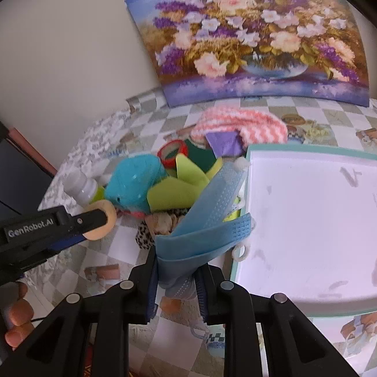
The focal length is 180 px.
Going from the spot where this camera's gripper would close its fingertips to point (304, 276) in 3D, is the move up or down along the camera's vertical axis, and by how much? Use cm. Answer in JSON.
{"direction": "down", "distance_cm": 5.2}

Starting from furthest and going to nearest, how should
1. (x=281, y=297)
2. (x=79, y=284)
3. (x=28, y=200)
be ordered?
(x=28, y=200), (x=79, y=284), (x=281, y=297)

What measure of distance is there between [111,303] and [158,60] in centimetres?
52.2

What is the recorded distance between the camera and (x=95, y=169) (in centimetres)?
45.9

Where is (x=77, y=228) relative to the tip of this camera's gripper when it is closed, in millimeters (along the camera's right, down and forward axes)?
(-85, -15, 2)

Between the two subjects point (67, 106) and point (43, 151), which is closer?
point (67, 106)

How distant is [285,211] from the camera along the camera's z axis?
216mm

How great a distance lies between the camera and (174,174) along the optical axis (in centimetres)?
29.2

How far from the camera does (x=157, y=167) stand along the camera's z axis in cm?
23.4

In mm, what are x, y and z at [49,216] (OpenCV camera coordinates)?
(-87, 16, 86)

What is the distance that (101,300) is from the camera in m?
0.062

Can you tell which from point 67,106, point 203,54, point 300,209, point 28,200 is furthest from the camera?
point 28,200

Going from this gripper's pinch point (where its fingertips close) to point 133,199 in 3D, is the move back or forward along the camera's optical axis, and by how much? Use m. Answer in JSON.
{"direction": "forward", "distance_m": 0.089}

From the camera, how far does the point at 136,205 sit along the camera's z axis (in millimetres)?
216

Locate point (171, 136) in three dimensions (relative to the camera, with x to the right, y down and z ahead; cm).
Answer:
(-3.8, -12.2, 40.2)

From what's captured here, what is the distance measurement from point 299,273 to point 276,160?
0.572 ft

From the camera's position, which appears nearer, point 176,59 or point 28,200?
point 176,59

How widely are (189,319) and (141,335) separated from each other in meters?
0.080

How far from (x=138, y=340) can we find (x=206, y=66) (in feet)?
1.874

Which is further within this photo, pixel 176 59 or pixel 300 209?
pixel 176 59

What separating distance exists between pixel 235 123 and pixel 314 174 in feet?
0.519

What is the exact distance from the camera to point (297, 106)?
320 millimetres

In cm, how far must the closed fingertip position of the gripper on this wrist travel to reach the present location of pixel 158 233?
9.3

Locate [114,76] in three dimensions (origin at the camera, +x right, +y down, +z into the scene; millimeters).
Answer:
(-264, -429, 534)

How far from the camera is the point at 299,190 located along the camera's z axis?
0.732ft

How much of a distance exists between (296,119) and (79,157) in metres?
0.671

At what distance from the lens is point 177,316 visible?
18.7cm
